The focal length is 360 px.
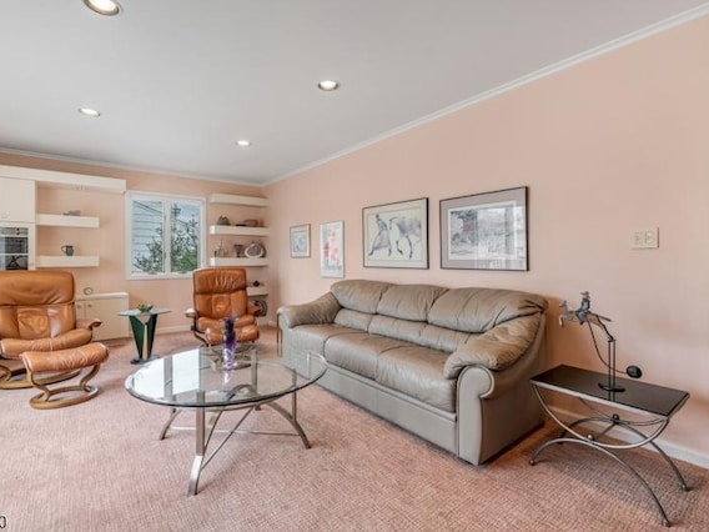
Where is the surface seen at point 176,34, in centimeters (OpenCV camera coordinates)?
(-109, -142, 214)

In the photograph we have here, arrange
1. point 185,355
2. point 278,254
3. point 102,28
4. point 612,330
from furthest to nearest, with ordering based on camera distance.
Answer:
point 278,254
point 185,355
point 612,330
point 102,28

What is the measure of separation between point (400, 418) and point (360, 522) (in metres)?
0.90

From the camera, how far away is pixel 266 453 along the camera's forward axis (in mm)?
2187

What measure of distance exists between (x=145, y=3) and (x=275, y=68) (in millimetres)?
885

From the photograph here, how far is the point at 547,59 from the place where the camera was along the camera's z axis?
8.37 ft

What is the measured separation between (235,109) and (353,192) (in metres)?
1.71

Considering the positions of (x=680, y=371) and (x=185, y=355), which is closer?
(x=680, y=371)

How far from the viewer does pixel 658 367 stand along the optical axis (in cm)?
227

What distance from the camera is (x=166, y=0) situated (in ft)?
6.06

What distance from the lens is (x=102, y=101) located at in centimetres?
301

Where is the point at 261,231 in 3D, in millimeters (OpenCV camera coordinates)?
(-1629, -597, 6149)

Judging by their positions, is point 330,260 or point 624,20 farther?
point 330,260

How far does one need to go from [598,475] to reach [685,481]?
1.38 ft

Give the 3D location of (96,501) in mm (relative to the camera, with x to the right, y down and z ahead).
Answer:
(-1286, 1171, 1726)

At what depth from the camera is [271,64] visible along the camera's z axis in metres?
2.51

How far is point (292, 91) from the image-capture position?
2.93m

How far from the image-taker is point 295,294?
18.4ft

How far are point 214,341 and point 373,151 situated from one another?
275 cm

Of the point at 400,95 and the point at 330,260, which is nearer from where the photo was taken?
the point at 400,95

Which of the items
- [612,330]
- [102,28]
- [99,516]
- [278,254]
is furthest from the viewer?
[278,254]

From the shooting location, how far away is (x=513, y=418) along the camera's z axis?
2276 mm

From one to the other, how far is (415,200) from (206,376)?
2.50m
